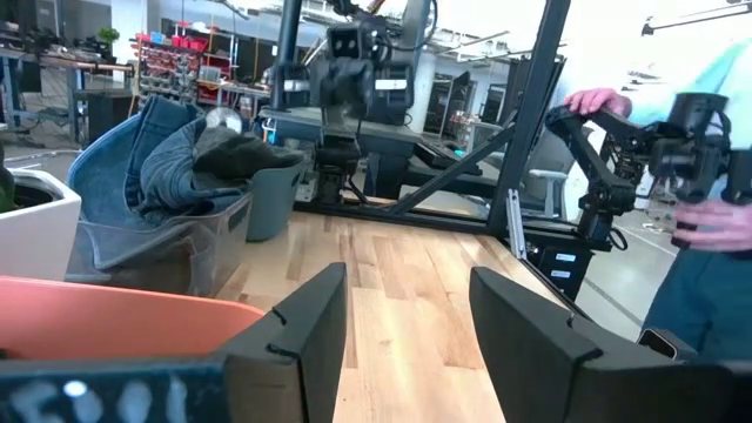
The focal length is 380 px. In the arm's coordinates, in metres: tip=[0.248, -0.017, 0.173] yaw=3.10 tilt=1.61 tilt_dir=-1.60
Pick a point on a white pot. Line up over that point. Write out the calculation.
White pot: at (29, 229)
Going straight down, the gripper lands: below the picture
Error right in the picture ≈ -0.263 m
Error up in the picture ≈ 0.168 m
Picture right, in the arm's axes = (cos(yaw), sin(yaw)) = (cos(3.10), sin(3.10)) = (-0.999, 0.042)
Picture up, in the arm's axes = (-sin(yaw), cos(yaw)) = (-0.042, -0.999)
Move = error right × picture right + error up × picture up = -0.263 × (-0.999, 0.042) + 0.168 × (-0.042, -0.999) = (0.256, -0.179) m
Target = tip + move = (0.248, -0.017) + (0.256, -0.179) = (0.504, -0.196) m
Length of the move = √(0.256² + (-0.179)²) = 0.312 m
Lined up already (within 0.02 m)? 0.312 ≥ 0.02, so no
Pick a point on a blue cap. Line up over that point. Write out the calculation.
Blue cap: at (135, 166)
Going straight down, the gripper lands: below the picture
Error right in the picture ≈ -0.255 m
Error up in the picture ≈ 0.287 m
Picture right, in the arm's axes = (cos(yaw), sin(yaw)) = (cos(3.10), sin(3.10)) = (-0.999, 0.042)
Picture up, in the arm's axes = (-sin(yaw), cos(yaw)) = (-0.042, -0.999)
Move = error right × picture right + error up × picture up = -0.255 × (-0.999, 0.042) + 0.287 × (-0.042, -0.999) = (0.243, -0.297) m
Target = tip + move = (0.248, -0.017) + (0.243, -0.297) = (0.491, -0.314) m
Length of the move = √(0.243² + (-0.297)²) = 0.384 m
Lined up already (within 0.02 m)? 0.384 ≥ 0.02, so no
